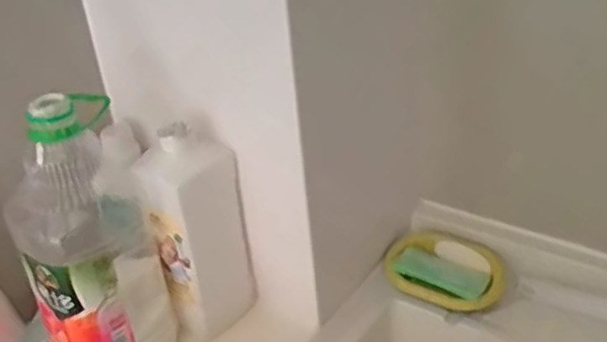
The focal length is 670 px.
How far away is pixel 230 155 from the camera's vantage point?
2.138 ft

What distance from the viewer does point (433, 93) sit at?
0.72m

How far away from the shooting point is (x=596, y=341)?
26.63 inches

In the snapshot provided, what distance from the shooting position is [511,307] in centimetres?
72.0

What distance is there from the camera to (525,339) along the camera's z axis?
0.70 metres

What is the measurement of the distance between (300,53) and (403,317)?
331mm

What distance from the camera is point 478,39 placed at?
0.73m

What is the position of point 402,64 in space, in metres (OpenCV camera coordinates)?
(0.101, -0.108, 0.687)

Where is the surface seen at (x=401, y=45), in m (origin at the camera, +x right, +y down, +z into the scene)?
(0.098, -0.126, 0.679)

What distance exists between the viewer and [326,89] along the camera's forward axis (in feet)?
2.01

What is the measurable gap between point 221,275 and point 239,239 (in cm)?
4.3

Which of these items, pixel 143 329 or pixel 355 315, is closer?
pixel 143 329

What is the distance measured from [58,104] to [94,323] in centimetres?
20.0

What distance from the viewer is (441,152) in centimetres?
77.2

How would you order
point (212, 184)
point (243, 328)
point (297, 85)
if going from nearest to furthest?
point (297, 85) < point (212, 184) < point (243, 328)

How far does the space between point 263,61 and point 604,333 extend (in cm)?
42.7

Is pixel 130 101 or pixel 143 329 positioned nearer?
pixel 143 329

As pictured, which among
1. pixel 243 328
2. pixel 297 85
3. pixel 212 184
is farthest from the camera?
pixel 243 328

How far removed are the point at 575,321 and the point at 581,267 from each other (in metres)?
0.06

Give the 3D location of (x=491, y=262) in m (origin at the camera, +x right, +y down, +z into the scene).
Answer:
(0.211, 0.103, 0.764)

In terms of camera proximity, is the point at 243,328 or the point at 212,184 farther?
the point at 243,328

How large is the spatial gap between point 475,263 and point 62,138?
1.528 ft

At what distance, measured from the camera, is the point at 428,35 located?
702 millimetres
